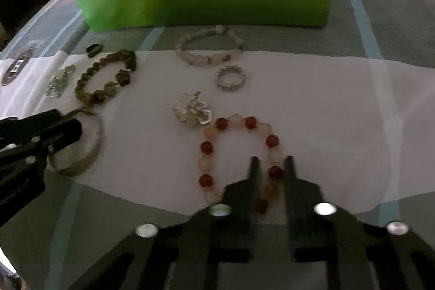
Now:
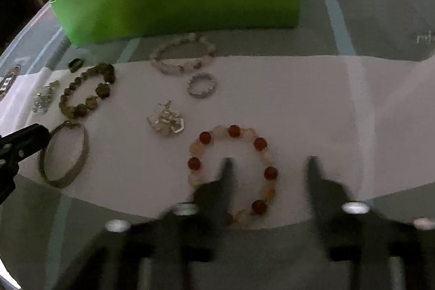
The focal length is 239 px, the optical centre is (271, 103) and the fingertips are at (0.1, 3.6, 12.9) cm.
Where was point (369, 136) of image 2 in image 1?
[395, 138]
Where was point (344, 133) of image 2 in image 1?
[371, 134]
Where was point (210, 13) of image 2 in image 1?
[239, 7]
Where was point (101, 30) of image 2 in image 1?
[122, 17]
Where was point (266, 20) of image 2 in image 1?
[295, 18]
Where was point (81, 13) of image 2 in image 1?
out of view
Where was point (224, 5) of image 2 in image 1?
out of view
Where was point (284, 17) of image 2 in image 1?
[312, 17]
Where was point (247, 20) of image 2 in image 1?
[276, 17]
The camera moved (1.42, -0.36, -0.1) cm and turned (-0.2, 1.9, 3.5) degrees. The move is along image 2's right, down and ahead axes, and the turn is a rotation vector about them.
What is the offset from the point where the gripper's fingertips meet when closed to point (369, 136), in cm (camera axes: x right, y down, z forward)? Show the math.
Match in image 1: (395, 138)
Lens distortion: too large to triangulate
Estimated depth ≈ 14.6 cm
Right of the camera ≈ 6.4 cm
Down from the camera ≈ 2.1 cm
Offset = (right, down, depth) - fingertips = (6.4, 2.1, 14.6) - (0.1, 3.6, 12.9) = (6.3, -1.5, 1.7) cm
Is that point where the fingertips would close? no
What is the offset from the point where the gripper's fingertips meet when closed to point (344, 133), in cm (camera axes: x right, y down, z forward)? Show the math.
Match in image 1: (371, 134)
Lens distortion: too large to triangulate
Estimated depth ≈ 14.7 cm
Right of the camera ≈ 4.7 cm
Down from the camera ≈ 1.9 cm
Offset = (right, down, depth) - fingertips = (4.7, 1.9, 14.7) - (0.1, 3.6, 12.9) = (4.6, -1.7, 1.8) cm
Is that point where the fingertips would close? no
